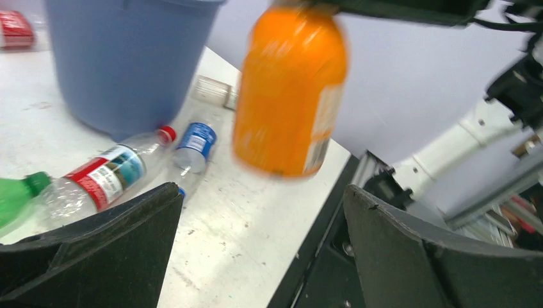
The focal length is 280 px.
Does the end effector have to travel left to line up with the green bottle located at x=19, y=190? yes
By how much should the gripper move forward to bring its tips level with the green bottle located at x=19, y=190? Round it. about 4 inches
